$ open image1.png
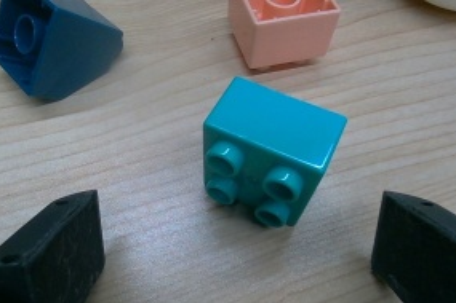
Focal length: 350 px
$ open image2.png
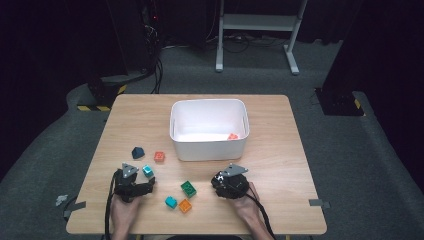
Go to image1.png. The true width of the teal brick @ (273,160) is 0.031 m.
